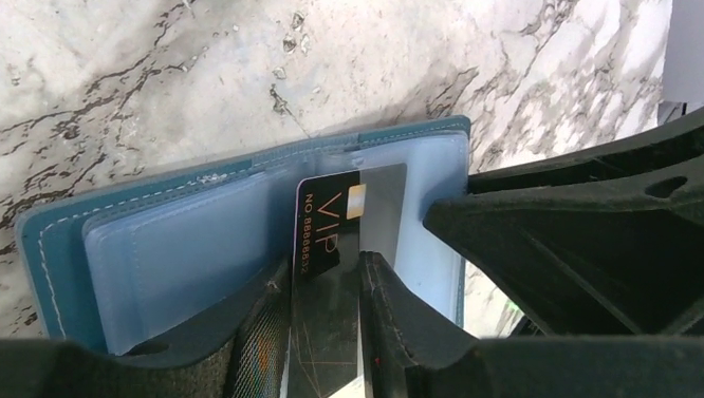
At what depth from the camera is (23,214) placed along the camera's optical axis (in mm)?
98

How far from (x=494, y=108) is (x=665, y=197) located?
0.405ft

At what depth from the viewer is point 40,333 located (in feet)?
0.354

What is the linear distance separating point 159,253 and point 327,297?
0.059 meters

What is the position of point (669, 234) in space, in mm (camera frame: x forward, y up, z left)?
(123, -10, -85)

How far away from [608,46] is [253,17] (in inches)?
11.18

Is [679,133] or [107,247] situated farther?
[679,133]

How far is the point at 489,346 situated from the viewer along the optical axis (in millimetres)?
34

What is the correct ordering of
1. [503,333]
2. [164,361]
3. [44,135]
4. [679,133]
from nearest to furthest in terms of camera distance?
[164,361] < [44,135] < [679,133] < [503,333]

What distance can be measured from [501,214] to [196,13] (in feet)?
0.358

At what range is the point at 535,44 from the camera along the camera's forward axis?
0.793ft

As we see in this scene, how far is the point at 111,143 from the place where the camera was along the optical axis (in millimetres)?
108

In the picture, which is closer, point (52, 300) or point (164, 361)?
point (164, 361)

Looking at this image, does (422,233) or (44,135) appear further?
(422,233)

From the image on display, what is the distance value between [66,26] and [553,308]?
0.159m

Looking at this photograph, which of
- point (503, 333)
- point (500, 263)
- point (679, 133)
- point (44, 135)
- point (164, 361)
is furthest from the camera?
point (503, 333)

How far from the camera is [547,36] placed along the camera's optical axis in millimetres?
248

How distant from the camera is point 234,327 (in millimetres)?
84

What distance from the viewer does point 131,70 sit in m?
0.107

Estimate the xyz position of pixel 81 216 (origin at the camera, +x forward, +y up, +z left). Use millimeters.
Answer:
(101, -4, 60)

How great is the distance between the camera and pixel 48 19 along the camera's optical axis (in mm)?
93

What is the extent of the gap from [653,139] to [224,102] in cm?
13.1

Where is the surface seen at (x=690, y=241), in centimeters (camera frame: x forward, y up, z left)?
(12.0, -1.1, -8.9)
